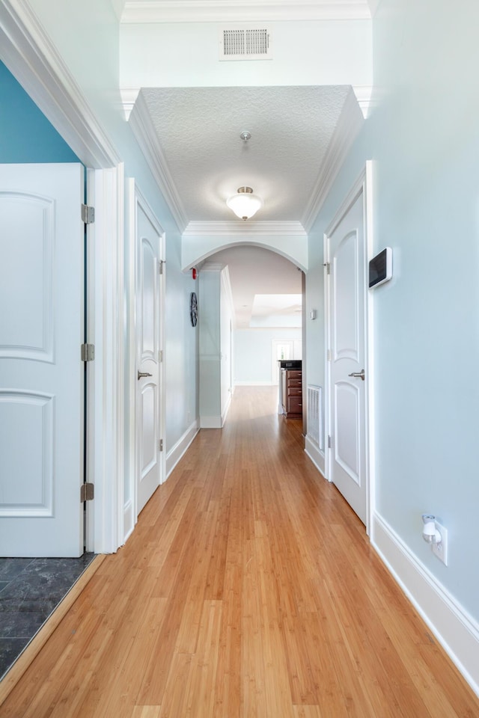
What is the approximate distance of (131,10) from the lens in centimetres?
166

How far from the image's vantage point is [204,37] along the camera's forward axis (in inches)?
66.0

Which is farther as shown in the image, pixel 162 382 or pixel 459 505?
pixel 162 382

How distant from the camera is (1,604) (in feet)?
4.06

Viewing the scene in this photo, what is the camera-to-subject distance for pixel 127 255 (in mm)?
1743

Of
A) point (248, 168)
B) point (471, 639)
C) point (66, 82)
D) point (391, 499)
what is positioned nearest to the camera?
point (471, 639)

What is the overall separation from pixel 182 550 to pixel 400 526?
1039 mm

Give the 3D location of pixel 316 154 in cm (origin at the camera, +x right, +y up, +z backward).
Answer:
(54, 142, -219)

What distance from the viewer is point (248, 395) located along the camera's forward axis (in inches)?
346

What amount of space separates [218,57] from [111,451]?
2135 millimetres

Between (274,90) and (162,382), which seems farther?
(162,382)

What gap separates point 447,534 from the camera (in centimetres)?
103

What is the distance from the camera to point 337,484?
2342 millimetres

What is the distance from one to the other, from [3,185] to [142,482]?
177cm

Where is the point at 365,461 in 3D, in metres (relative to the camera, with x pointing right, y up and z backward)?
(0.70, -0.57, -1.76)

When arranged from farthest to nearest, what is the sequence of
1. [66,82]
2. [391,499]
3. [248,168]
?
[248,168] > [391,499] > [66,82]

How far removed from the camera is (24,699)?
883mm

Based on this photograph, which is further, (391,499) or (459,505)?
(391,499)

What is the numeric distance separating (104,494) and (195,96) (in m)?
2.15

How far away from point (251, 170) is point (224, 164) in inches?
8.7

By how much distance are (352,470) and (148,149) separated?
2445 mm

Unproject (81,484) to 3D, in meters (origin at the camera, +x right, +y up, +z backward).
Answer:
(-0.77, -0.61, -1.53)

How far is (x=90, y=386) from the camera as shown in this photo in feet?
5.13
